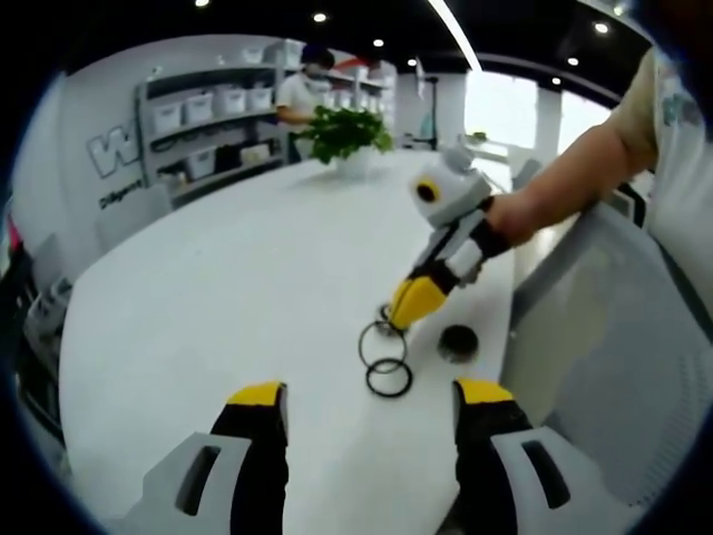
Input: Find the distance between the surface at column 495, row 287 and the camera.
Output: Around 32.3cm.
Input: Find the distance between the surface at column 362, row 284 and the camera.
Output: Around 33.5cm.
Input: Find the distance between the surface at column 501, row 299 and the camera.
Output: Around 30.0cm.
